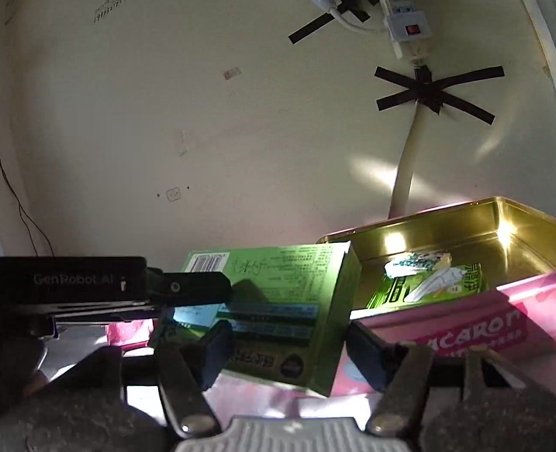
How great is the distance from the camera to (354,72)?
0.478 meters

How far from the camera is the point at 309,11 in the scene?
1.535ft

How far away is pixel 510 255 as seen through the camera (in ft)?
1.202

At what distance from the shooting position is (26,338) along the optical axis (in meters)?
0.113

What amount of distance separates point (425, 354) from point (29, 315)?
0.529 feet

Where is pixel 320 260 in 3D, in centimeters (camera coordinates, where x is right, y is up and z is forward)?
(2.0, -1.6, 14.9)

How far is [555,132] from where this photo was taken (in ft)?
1.277

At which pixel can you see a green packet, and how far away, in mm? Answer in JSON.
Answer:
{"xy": [427, 284], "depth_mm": 319}

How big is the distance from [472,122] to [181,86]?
529 mm

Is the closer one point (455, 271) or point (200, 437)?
point (200, 437)

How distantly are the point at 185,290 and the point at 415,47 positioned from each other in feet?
1.556

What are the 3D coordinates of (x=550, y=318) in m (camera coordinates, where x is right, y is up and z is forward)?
(0.202, -0.064, 0.167)

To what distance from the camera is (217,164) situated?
0.589 m

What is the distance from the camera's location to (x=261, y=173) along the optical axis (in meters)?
0.570

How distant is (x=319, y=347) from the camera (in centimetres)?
12.0

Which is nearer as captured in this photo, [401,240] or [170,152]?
[401,240]

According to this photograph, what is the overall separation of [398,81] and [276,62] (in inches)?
8.25

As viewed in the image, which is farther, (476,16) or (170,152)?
(170,152)

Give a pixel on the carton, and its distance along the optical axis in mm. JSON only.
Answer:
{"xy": [285, 293], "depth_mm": 146}
